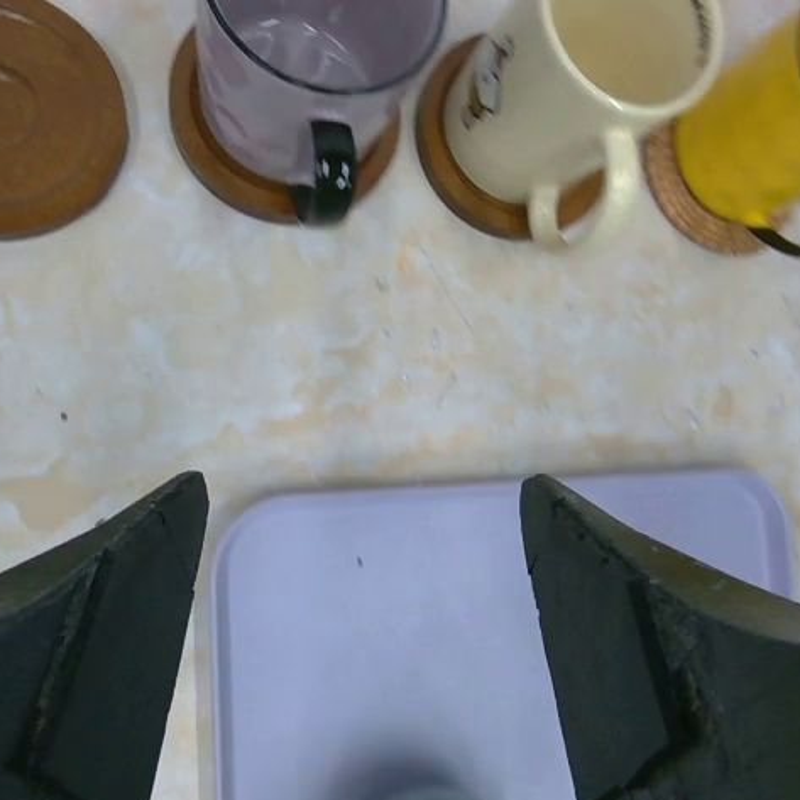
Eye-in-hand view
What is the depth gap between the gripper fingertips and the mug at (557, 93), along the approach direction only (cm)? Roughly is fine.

17 centimetres.

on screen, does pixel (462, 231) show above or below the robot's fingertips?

Above.

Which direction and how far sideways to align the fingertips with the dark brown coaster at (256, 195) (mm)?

50 millimetres left.

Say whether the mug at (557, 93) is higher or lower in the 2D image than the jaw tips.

Higher.

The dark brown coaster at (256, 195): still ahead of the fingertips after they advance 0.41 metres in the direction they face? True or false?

False.

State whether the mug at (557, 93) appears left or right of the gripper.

Right.

